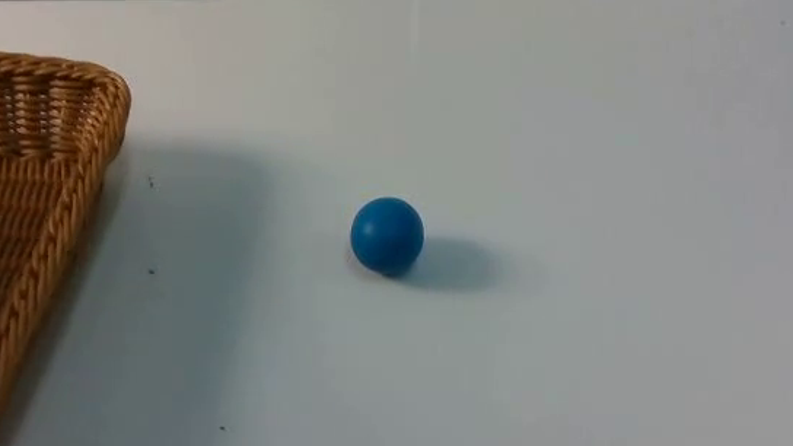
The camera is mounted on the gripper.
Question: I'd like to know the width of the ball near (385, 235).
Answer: 41 millimeters.

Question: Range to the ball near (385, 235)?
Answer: 476 millimeters.

